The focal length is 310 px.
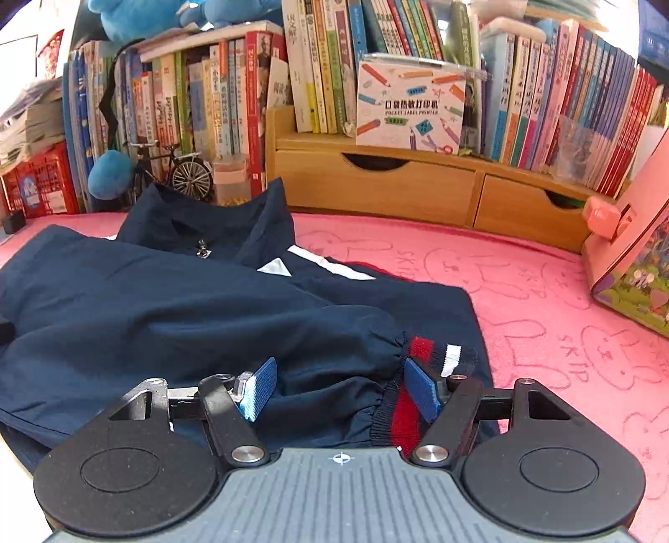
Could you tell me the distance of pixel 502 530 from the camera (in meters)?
0.033

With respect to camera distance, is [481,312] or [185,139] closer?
[481,312]

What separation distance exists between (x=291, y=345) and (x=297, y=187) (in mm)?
256

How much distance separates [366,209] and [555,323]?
0.235 m

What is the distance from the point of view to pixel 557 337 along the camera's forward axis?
214 mm

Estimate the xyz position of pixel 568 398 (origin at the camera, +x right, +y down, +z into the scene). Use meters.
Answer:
(0.156, 0.076, 0.166)

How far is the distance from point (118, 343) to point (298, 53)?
38.0 centimetres

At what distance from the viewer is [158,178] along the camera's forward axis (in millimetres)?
383

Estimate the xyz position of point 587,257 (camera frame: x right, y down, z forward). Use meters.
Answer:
(0.288, -0.036, 0.286)

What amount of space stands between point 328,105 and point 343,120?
0.029m

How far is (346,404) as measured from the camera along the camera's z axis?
0.132 meters

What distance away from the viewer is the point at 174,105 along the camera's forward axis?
1.087 ft

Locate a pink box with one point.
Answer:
[636, 259]

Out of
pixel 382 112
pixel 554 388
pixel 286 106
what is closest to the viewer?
pixel 554 388

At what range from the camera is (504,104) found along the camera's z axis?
277 millimetres

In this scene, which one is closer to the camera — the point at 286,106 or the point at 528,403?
the point at 528,403

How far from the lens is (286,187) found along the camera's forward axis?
0.351 meters

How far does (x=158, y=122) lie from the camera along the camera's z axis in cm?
34.7
